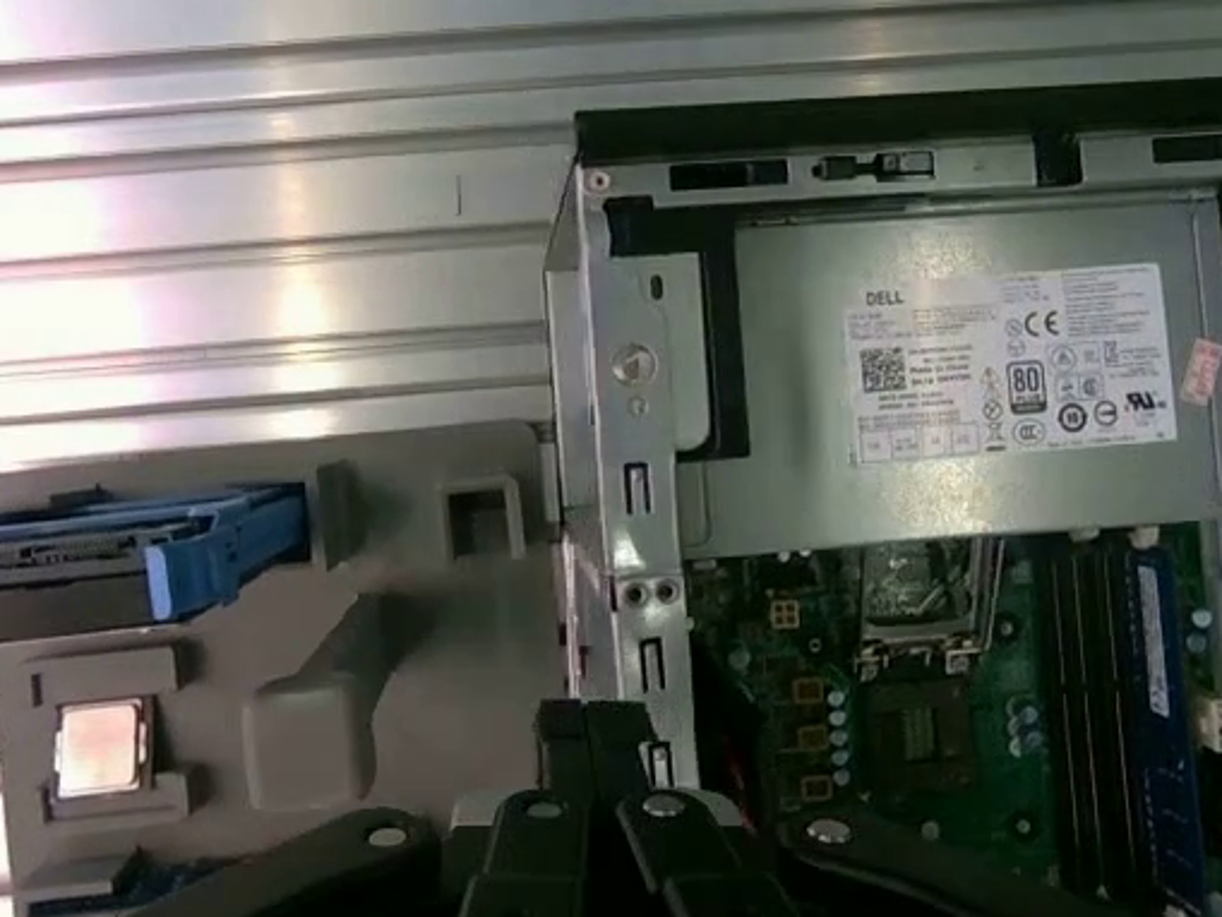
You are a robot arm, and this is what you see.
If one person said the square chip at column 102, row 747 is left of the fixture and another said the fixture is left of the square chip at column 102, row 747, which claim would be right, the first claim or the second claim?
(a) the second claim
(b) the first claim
(b)
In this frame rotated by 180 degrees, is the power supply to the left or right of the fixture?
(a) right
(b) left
(b)
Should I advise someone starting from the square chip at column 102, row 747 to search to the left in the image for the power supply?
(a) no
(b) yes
(a)
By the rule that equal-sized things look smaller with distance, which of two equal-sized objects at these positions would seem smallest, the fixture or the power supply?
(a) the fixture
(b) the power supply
(a)
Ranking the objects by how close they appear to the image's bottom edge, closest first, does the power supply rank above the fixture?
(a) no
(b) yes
(a)
